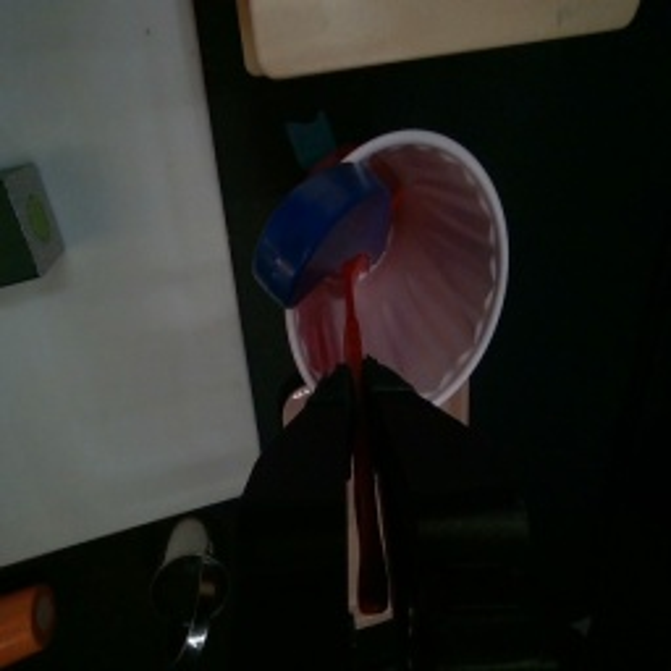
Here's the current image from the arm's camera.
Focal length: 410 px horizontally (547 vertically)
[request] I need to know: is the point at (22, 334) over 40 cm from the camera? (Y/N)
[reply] N
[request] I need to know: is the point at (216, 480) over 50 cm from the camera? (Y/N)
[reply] N
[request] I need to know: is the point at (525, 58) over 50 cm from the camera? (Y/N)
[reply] N
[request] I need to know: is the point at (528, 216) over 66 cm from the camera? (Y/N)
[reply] N
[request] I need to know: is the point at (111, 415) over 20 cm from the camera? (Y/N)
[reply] Y
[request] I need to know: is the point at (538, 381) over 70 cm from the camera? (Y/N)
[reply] N
